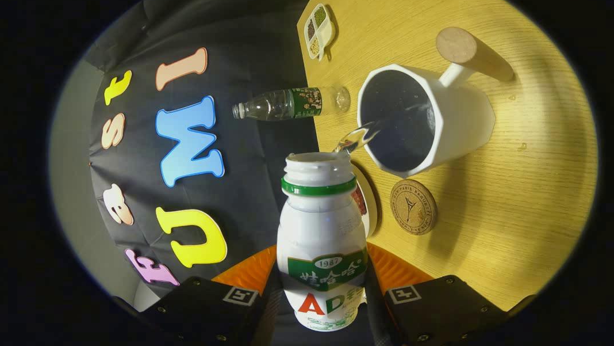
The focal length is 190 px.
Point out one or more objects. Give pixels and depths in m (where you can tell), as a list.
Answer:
- clear plastic water bottle [289,103]
- white faceted cup [459,121]: 0.077 m
- wooden table [528,202]
- white bottle [321,231]: 0.093 m
- white round dish [367,201]: 0.317 m
- round cork coaster [413,206]: 0.232 m

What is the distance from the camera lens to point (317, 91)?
32.1cm

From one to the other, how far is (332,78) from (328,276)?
0.446 metres

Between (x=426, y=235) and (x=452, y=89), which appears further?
(x=426, y=235)

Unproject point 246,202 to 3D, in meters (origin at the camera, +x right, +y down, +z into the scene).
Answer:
(-0.224, 0.124, 0.669)

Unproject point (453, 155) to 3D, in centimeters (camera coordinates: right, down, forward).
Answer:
(9.2, -1.3, 9.2)

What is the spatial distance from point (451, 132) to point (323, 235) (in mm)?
93

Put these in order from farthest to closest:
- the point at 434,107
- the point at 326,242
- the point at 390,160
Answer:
the point at 390,160
the point at 326,242
the point at 434,107

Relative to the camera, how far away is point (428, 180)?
20.7 cm

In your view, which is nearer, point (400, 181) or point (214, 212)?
point (400, 181)

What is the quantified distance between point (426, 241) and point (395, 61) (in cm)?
30.2

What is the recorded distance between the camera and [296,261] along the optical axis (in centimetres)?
9.5

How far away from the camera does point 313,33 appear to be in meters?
0.386

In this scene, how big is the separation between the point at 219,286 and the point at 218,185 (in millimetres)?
648

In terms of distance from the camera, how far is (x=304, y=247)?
9.4 cm

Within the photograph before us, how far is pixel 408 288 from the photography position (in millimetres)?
63

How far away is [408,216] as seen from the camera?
24.6 centimetres

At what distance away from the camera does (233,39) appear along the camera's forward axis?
23.13 inches
